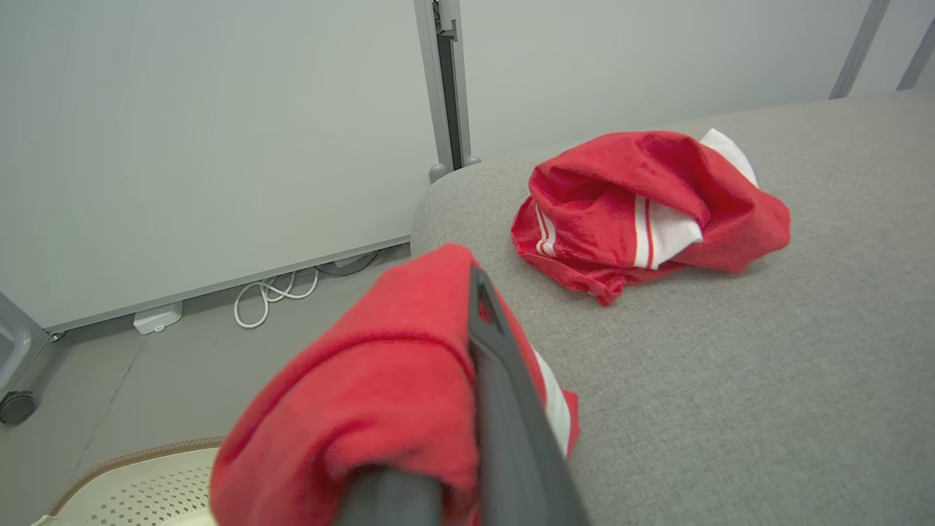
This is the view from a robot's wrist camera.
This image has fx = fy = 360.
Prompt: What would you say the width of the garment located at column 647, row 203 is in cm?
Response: Probably around 10.9 cm.

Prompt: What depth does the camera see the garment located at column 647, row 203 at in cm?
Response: Depth: 26.0 cm.

